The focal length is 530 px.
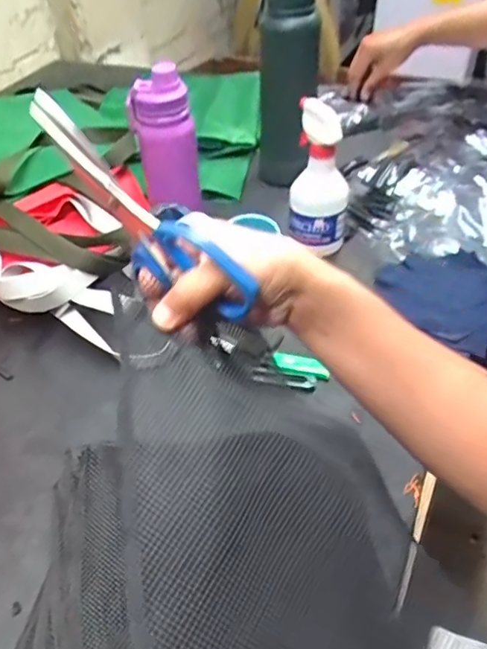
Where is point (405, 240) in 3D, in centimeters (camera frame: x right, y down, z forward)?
(22.9, -11.7, 79.7)

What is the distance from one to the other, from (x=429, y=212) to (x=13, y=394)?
61.5 cm

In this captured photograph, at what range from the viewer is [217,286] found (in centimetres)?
32.4

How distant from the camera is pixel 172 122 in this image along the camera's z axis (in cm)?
72.2

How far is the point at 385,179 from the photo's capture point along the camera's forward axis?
833 mm

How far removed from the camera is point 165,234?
329 mm

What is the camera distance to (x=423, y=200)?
2.657 feet

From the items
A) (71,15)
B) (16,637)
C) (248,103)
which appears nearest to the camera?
(16,637)

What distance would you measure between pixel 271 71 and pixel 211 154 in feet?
0.63

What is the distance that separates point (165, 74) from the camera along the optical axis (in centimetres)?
69.3

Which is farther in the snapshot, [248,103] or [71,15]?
[71,15]

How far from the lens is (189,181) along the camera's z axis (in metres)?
0.77

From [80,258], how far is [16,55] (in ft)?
3.50

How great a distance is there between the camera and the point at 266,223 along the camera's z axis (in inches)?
27.38

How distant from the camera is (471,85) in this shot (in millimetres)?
1134

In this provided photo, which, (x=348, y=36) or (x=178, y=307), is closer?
(x=178, y=307)

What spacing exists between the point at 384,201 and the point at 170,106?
1.121 feet

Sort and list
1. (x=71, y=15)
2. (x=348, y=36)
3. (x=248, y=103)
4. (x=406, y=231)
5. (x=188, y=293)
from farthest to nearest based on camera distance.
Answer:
(x=348, y=36), (x=71, y=15), (x=248, y=103), (x=406, y=231), (x=188, y=293)

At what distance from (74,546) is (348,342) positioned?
27.9cm

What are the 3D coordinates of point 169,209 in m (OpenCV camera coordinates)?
(-0.095, -0.143, 0.683)

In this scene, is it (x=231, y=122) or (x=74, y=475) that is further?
(x=231, y=122)

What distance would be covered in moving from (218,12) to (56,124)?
89.28 inches

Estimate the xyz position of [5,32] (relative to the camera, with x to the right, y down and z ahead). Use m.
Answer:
(-0.595, -0.721, 1.368)
